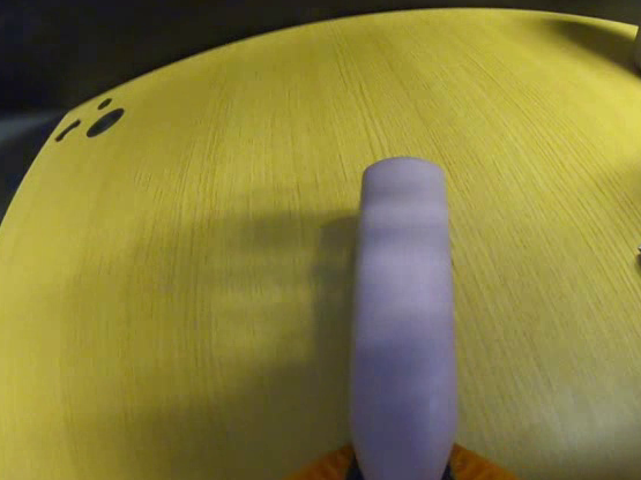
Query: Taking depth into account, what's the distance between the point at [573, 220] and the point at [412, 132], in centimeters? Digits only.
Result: 12
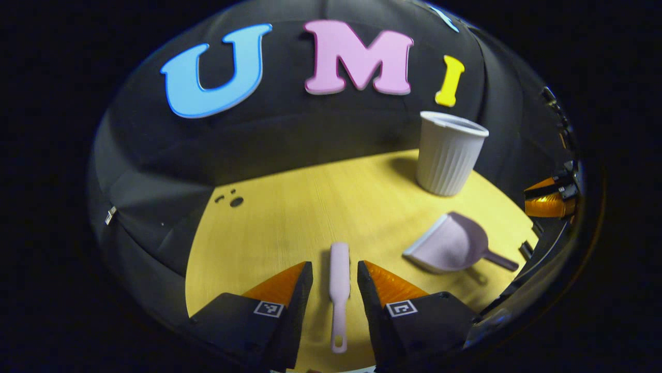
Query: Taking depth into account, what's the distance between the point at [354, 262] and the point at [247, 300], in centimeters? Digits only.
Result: 25
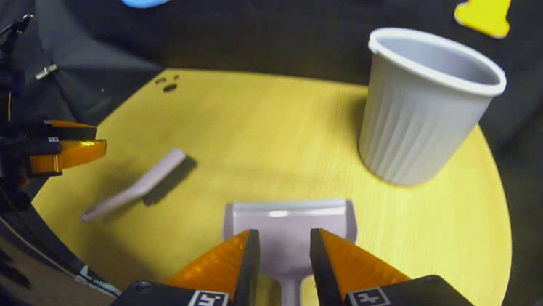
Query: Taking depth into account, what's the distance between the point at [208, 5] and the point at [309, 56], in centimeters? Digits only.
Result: 32
